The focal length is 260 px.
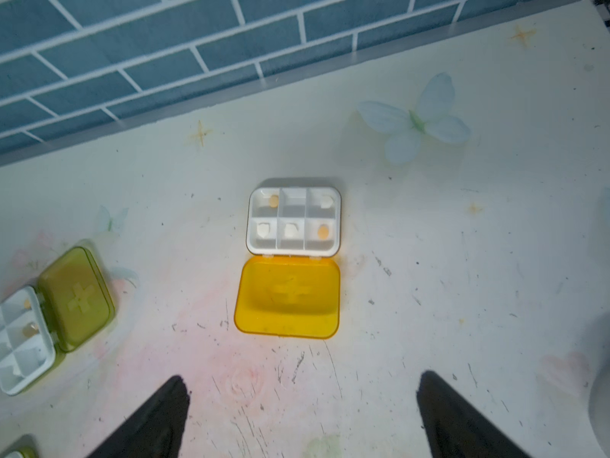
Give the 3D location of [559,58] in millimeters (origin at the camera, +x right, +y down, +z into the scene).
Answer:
(277, -174, 296)

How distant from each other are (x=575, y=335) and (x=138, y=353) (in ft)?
1.374

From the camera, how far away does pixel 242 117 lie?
32.4 cm

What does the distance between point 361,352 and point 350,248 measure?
0.094 meters

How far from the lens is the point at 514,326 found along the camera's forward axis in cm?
23.7

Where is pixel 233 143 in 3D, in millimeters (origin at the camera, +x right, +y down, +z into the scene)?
(-88, -97, 316)

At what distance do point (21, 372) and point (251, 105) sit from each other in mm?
387

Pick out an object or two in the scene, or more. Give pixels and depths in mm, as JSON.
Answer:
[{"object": "orange-lidded pillbox", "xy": [290, 257], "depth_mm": 268}, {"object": "table", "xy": [481, 277], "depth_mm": 250}]

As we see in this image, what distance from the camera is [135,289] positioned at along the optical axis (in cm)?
28.6

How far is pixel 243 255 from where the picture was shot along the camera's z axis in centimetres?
28.1

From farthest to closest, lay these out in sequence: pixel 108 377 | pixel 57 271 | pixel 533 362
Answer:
1. pixel 57 271
2. pixel 108 377
3. pixel 533 362

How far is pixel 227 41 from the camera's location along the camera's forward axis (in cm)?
30.5

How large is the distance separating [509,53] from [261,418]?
0.451 metres

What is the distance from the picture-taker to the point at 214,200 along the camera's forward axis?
0.301 metres

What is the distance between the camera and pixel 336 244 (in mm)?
261

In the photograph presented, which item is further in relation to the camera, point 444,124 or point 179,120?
point 179,120

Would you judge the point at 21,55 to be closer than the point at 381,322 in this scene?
No

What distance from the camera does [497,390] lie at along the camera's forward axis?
0.742 feet
